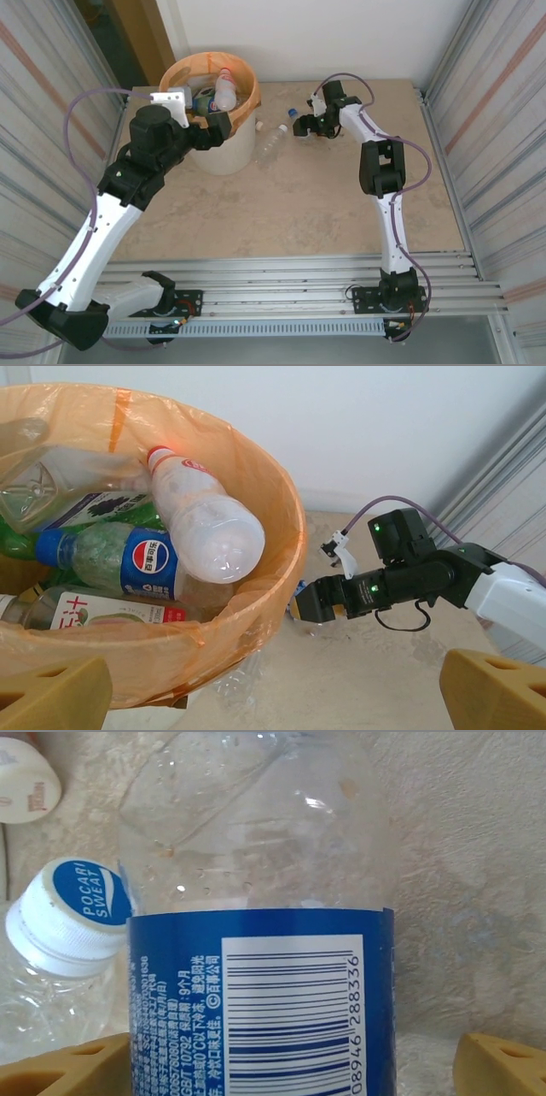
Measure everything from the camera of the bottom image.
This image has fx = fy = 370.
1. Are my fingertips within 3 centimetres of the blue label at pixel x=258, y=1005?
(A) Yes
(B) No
B
